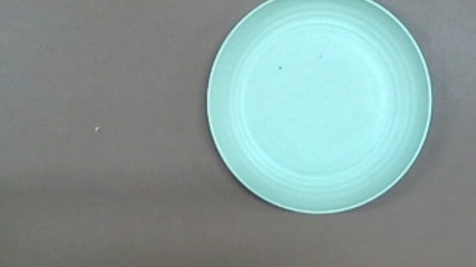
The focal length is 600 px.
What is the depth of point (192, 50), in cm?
62.1
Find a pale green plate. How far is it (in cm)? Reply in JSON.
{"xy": [320, 99], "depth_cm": 62.0}
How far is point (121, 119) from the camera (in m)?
0.633
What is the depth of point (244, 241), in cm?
64.5
